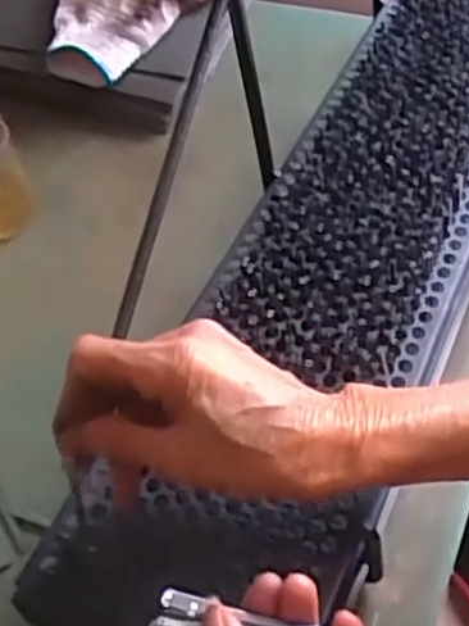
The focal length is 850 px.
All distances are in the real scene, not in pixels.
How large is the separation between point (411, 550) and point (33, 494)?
0.23 meters

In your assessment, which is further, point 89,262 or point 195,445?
point 89,262

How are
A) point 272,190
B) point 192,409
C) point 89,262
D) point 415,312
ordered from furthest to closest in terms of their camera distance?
1. point 89,262
2. point 272,190
3. point 415,312
4. point 192,409

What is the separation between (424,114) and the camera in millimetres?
575

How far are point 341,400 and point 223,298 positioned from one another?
0.455ft

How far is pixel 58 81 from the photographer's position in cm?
75.3

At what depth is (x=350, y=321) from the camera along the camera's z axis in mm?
483

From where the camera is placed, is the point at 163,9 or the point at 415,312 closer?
the point at 415,312

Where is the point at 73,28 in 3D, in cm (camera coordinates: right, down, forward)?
(-14.5, -25.5, 75.0)

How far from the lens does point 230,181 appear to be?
0.70 meters

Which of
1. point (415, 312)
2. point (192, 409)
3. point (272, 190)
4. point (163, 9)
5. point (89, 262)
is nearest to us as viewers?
point (192, 409)

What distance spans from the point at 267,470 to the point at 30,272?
0.36 metres

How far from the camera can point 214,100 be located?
793 mm

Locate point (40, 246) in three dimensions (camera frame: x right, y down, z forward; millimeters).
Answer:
(-151, -53, 677)

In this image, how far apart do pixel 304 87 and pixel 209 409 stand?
0.49m

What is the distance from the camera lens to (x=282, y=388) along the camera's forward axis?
38.6 cm

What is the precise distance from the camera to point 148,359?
373 mm

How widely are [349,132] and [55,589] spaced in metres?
0.33

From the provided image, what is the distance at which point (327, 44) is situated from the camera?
2.514 feet

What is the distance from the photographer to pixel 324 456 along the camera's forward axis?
37.6 centimetres

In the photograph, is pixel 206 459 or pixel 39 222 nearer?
pixel 206 459

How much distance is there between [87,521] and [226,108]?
1.469 feet

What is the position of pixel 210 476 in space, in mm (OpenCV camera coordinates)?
(-10, 69, 378)
